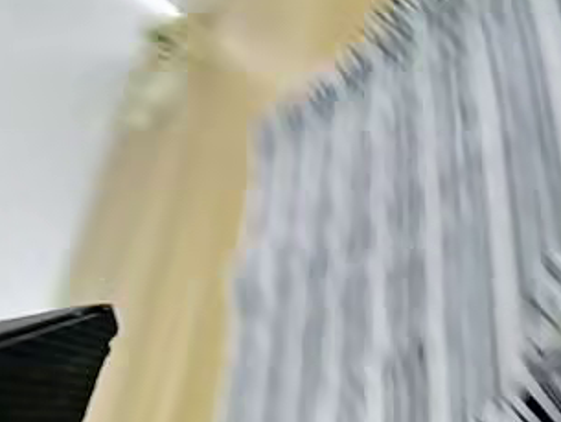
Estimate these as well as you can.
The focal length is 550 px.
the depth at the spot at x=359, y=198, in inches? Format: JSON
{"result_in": 12.1}
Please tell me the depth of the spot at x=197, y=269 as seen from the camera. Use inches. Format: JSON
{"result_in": 18.5}
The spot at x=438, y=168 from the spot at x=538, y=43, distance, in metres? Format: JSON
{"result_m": 0.069}
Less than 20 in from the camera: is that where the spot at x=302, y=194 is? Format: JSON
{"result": true}
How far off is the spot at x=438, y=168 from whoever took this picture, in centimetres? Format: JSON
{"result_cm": 25.8}
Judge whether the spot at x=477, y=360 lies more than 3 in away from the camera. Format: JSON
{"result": true}
